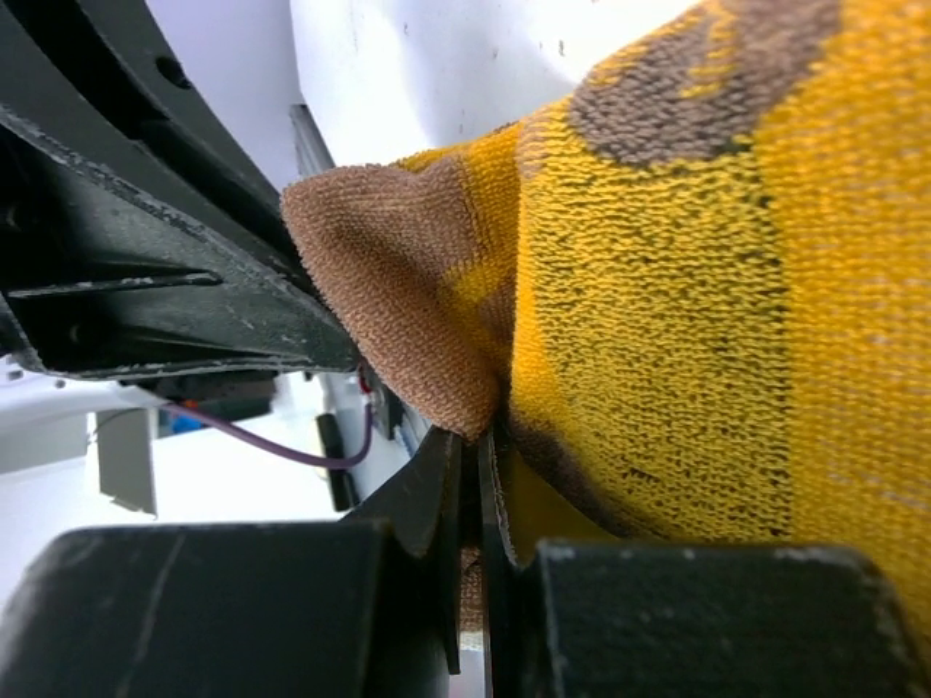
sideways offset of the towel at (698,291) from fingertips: right by 3.1 cm
